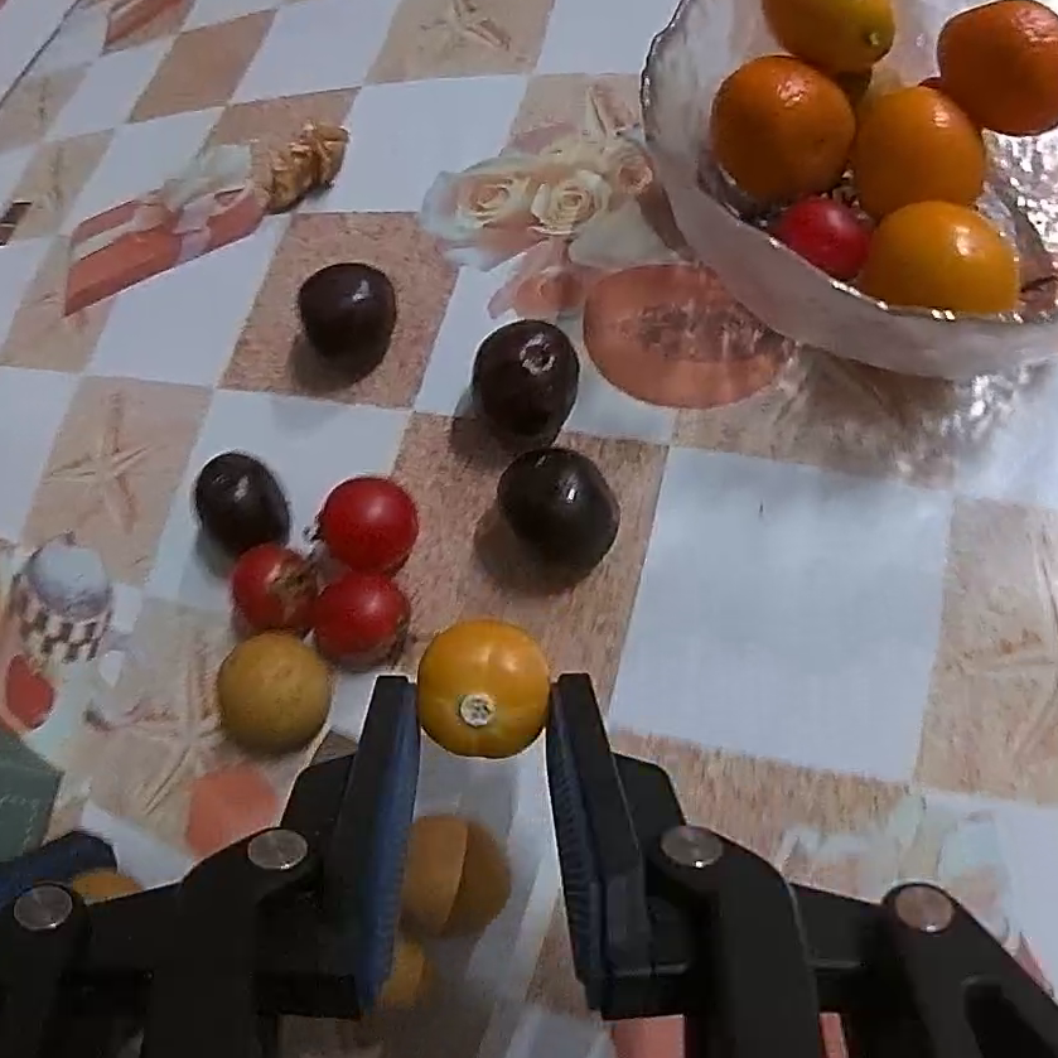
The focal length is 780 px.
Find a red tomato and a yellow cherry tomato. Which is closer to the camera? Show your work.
Red tomato: pixel (367, 525), depth: about 17.1 cm
Yellow cherry tomato: pixel (486, 684), depth: about 11.5 cm
Comparison: 11.5 < 17.1
Answer: yellow cherry tomato
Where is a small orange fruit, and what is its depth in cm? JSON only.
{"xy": [1011, 63], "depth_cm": 12.2}
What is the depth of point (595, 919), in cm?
7.3
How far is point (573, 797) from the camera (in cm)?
9.2
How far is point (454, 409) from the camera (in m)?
0.20
